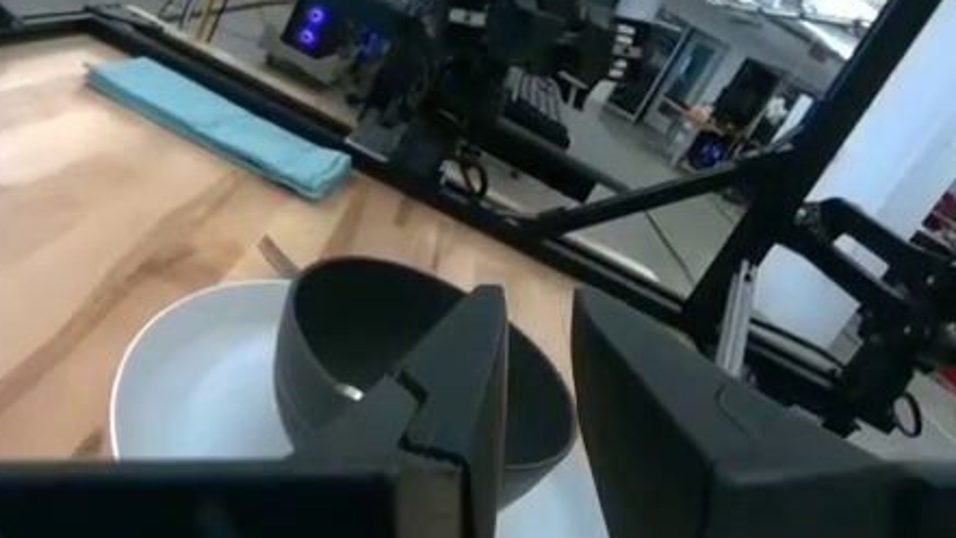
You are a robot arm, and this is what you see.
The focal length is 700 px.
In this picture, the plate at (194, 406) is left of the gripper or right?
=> Looks like left.
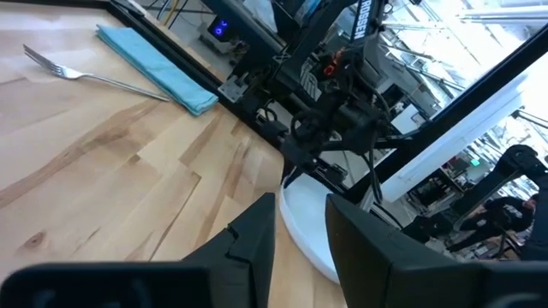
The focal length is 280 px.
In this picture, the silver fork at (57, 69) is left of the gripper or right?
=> Looks like left.
